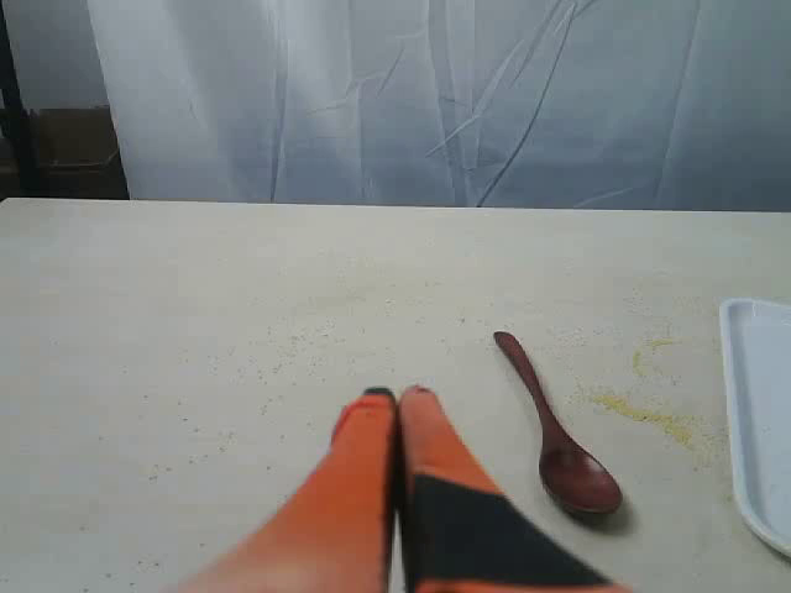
Query: What's the approach-axis offset to the spoon @ [559, 435] from the fingertips? Tell me briefly.
Result: About 20.7 cm.
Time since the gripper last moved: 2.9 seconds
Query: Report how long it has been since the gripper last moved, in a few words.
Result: 2.9 seconds
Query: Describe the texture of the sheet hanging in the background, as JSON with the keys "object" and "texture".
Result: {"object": "background sheet", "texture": "creased and wrinkled"}
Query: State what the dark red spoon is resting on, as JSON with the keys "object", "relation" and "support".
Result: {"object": "dark red spoon", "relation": "on", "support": "pale tabletop"}
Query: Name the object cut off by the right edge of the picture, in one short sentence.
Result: It is a white tray with a raised rim.
Query: hmm, the spoon @ [559, 435]... left of my hand or right? Tell me briefly.
Result: Right, I think.
